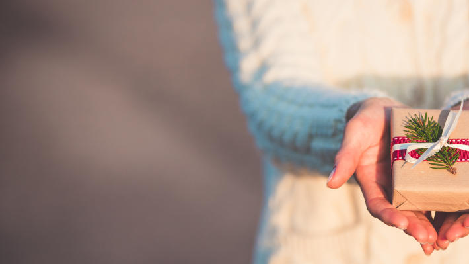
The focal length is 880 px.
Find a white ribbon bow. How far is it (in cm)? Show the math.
Pixel: (437, 143)
Edge pixels: (405, 157), (462, 112)
Size in pixels = sqrt((462 - 405)**2 + (157 - 112)**2) = 73 px
True size ~ 6.3 cm
Depth = focal length * true size / size in pixels = 880 * 6.3 / 73 = 75.9 cm
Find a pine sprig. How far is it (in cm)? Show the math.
Pixel: (431, 135)
Edge pixels: (411, 116), (456, 173)
Size in pixels = sqrt((456 - 411)**2 + (173 - 116)**2) = 73 px
True size ~ 6.3 cm
Depth = focal length * true size / size in pixels = 880 * 6.3 / 73 = 75.9 cm
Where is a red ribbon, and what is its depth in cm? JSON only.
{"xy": [415, 154], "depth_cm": 76.5}
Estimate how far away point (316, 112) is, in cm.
83.8
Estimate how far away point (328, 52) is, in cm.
94.8
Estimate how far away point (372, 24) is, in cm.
94.2
